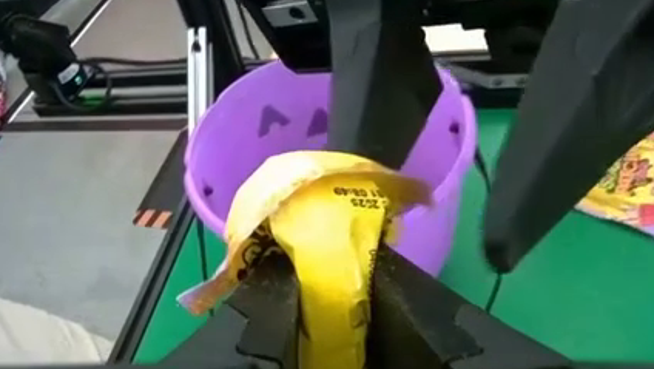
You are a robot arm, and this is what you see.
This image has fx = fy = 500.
<question>What is the range offset of the spot at pixel (x=204, y=192) behind the spot at pixel (x=312, y=291), in cm? No need to be exact. Tell me briefly.</question>
<answer>Around 22 centimetres deeper.</answer>
<question>Determine whether the spot at pixel (x=67, y=261) is positioned at a distance of less than 200 centimetres from the camera. Write 1 for yes and 0 for no.</question>
<answer>1</answer>
<question>Of the spot at pixel (x=600, y=207) and the spot at pixel (x=412, y=303), which is a longer way from the camera? Answer in a sentence.</question>
<answer>The more distant is the spot at pixel (x=600, y=207).</answer>
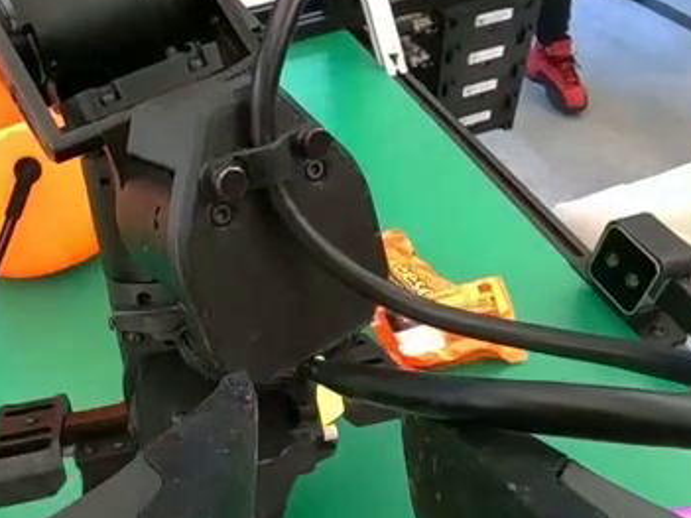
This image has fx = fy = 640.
<question>Determine whether the spot at pixel (x=459, y=426) is positioned at a distance of less than 21 centimetres from the camera. Write 1 for yes and 0 for no.</question>
<answer>1</answer>
<question>Of the spot at pixel (x=613, y=450) and the spot at pixel (x=184, y=30), which is a longer way from the camera? Answer in a sentence.</question>
<answer>The more distant is the spot at pixel (x=613, y=450).</answer>
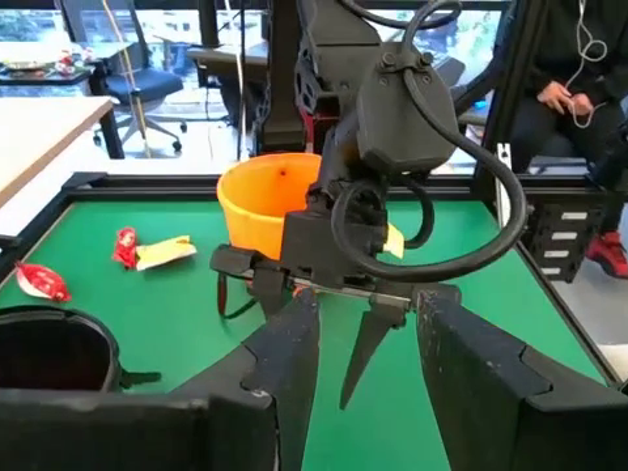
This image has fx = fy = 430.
<question>Determine whether the spot at pixel (x=315, y=97) is positioned at a distance of less than 50 centimetres from the camera. Write 1 for yes and 0 for no.</question>
<answer>1</answer>
<question>Of the spot at pixel (x=330, y=71) and the spot at pixel (x=88, y=20), which is a longer way from the camera? Answer in a sentence.</question>
<answer>The more distant is the spot at pixel (x=88, y=20).</answer>
